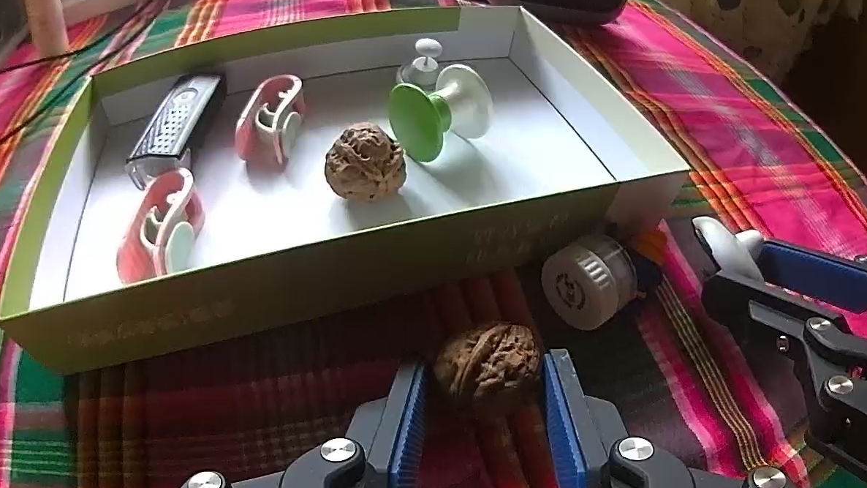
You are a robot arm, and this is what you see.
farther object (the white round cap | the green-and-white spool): green-and-white spool
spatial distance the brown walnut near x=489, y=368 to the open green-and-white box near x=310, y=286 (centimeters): 5.3
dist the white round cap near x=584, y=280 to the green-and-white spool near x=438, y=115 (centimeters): 8.2
